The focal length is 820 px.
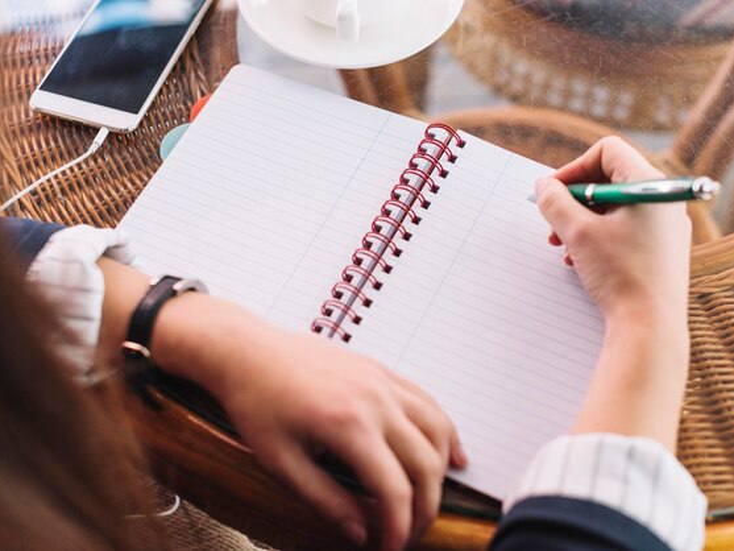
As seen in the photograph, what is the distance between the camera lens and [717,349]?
638 mm

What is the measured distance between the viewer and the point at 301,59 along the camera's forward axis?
753 mm

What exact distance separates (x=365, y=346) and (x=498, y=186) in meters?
0.19

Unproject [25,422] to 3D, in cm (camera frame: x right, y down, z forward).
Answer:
(-19, 8, 45)

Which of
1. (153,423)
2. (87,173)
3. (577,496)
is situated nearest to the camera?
(577,496)

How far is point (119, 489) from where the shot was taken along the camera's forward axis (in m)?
0.51

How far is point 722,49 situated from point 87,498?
0.68 metres

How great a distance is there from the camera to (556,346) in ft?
2.02

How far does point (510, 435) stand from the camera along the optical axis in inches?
22.7

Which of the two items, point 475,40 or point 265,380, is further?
point 475,40

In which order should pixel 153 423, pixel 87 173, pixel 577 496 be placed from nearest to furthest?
pixel 577 496 → pixel 153 423 → pixel 87 173

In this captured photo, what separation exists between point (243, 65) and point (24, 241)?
10.4 inches

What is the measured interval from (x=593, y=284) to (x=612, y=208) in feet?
0.21

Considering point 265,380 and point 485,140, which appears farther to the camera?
point 485,140

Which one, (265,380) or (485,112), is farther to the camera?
(485,112)

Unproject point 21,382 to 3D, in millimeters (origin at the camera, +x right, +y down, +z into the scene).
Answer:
(-184, 57, 435)

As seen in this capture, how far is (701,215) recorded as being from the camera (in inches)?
27.5

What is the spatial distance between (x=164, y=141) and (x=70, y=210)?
0.10 m

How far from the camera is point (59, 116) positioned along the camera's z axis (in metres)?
0.75

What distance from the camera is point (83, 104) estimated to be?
0.74 meters

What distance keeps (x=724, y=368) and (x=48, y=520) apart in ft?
1.61

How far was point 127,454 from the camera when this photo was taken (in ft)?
1.74

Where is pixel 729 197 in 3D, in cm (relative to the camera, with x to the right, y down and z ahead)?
(31, -7, 71)
